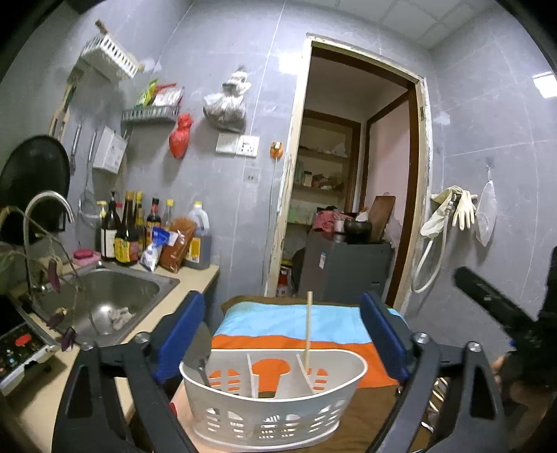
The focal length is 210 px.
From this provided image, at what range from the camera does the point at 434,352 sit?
60 mm

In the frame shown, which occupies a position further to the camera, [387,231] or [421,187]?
[387,231]

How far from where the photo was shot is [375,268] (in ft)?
4.400

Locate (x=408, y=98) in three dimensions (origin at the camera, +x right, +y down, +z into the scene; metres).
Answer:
(0.810, -0.856, 0.955)

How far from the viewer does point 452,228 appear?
80.7 cm

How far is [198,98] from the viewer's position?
0.758 meters

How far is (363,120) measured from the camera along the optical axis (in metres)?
2.000

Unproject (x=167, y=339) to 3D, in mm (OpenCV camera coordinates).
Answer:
(-47, 43, 72)

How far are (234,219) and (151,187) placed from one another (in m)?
0.405

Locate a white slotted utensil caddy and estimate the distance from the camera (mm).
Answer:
[273, 407], 139 mm

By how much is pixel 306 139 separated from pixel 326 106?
45.2cm

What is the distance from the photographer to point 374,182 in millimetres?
1778

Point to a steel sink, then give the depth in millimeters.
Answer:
(115, 296), 553 millimeters

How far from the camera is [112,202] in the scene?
611mm

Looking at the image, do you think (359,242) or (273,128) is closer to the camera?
(273,128)

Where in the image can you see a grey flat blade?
(197, 352)

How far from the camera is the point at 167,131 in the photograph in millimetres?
767

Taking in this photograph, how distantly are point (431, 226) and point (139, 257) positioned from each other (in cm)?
126.4

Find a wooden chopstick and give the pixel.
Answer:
(308,330)

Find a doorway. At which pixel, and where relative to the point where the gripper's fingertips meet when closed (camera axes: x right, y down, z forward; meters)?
(351, 174), offset (0.756, -0.674, 1.967)

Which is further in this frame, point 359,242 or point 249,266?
point 359,242

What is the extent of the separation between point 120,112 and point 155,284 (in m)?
0.747
